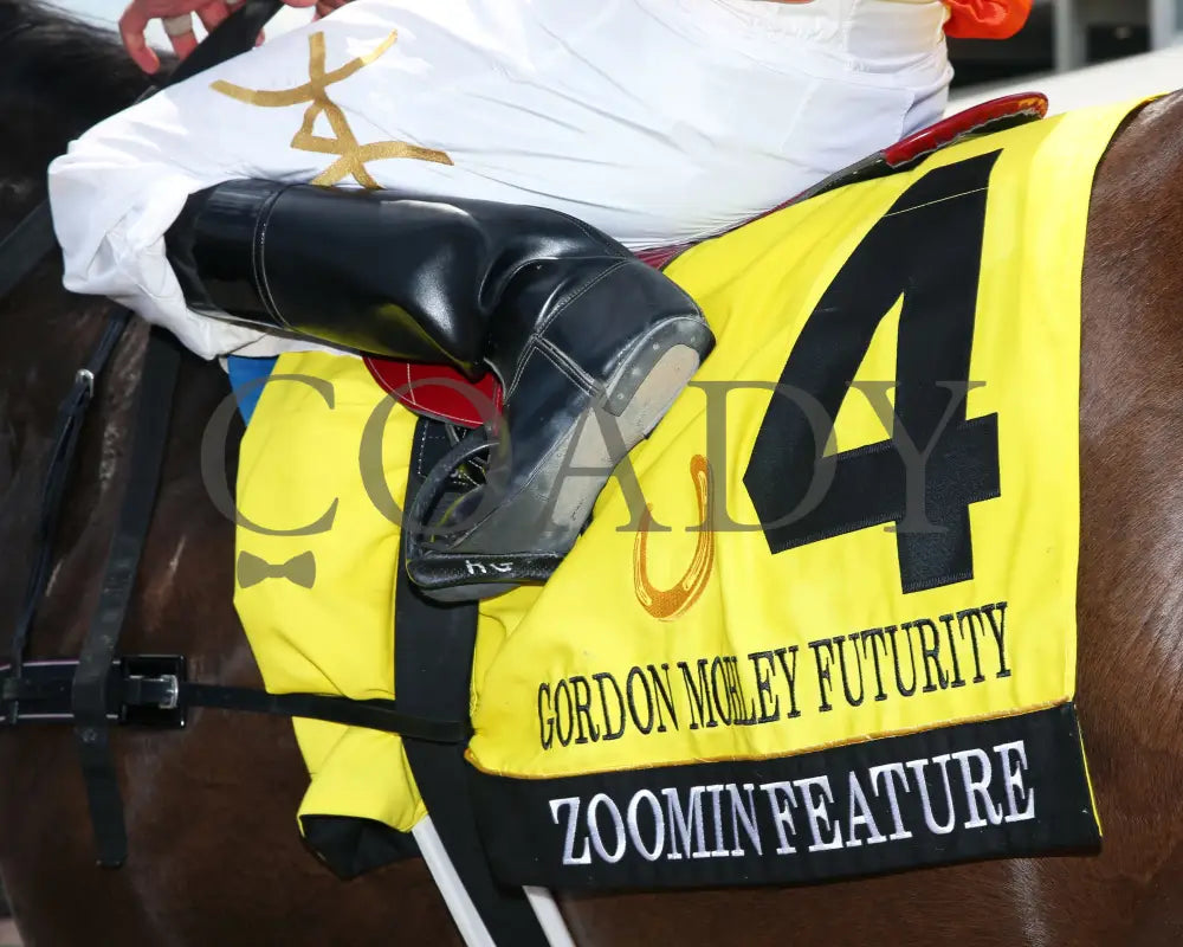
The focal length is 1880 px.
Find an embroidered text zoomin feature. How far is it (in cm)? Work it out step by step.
Pixel: (802, 811)
Endpoints: (564, 836), (1033, 790)
Span in pixels = √((1033 - 564)² + (836 - 790)²) = 471 px
Real span ≈ 30.4 cm
Depth = focal length × real span / span in pixels = 1880 × 30.4 / 471 = 121.3 cm
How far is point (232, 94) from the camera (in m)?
1.45
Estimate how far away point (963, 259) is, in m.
1.22
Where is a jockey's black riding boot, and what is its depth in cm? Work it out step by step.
Pixel: (465, 319)
Endpoints: (205, 191), (631, 446)
Span in pixels = √((631 - 205)² + (446 - 191)²) = 496 px
Real span ≈ 34.6 cm
Depth = focal length × real span / span in pixels = 1880 × 34.6 / 496 = 131.1 cm
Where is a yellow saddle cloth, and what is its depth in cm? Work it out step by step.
Pixel: (754, 558)
Endpoints: (306, 799), (1073, 387)
Span in pixels = √((1073 - 306)² + (799 - 387)²) = 871 px
Real span ≈ 57.3 cm
Depth = focal length × real span / span in pixels = 1880 × 57.3 / 871 = 123.7 cm
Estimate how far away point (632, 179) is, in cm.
137.7
